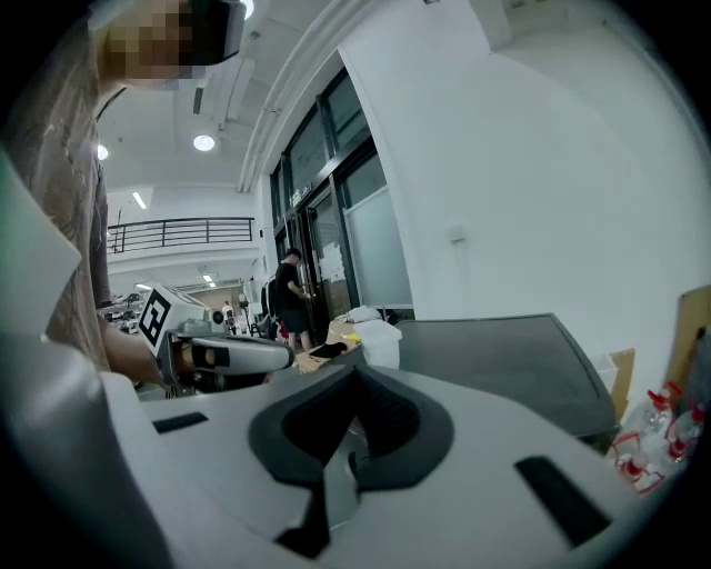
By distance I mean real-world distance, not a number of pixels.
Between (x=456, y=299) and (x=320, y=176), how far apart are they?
2366 mm

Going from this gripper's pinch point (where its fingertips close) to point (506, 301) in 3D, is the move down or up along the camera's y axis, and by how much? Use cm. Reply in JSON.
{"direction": "down", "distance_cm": 4.7}

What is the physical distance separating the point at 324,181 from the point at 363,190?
0.718 metres

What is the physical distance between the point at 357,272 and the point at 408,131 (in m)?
1.515

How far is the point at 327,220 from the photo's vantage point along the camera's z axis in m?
2.348

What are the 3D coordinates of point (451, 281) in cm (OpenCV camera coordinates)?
(58.7, -0.8, 92.9)

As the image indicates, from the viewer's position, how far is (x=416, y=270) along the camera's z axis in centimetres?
108.3

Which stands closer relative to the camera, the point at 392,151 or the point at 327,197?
the point at 392,151

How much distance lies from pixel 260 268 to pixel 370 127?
4454 mm

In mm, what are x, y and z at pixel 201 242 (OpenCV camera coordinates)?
(-4269, -1124, 3638)

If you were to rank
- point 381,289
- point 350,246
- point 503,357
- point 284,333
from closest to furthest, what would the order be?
point 503,357, point 381,289, point 350,246, point 284,333

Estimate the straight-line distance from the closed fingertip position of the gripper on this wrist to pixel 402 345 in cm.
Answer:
43.0

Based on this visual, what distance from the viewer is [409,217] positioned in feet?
3.485

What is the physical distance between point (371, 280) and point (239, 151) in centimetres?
487.2

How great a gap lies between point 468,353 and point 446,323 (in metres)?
0.272

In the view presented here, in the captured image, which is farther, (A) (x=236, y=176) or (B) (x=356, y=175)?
(A) (x=236, y=176)

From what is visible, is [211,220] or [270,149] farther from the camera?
[211,220]

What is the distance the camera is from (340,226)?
79.78 inches

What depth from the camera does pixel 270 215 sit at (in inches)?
156.12

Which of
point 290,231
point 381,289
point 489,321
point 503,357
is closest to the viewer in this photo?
point 503,357

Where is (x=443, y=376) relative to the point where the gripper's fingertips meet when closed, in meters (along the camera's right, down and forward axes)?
(0.180, 0.128, 0.172)

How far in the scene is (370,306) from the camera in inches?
76.93

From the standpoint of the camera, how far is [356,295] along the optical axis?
204.3 cm

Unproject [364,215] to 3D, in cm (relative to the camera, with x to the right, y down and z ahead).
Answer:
(11.8, -77.7, 182.6)

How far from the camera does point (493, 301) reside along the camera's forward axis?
2.496 feet

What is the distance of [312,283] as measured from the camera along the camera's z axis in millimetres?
2730

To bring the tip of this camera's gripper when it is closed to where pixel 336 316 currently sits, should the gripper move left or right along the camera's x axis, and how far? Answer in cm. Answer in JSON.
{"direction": "left", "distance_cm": 27.2}
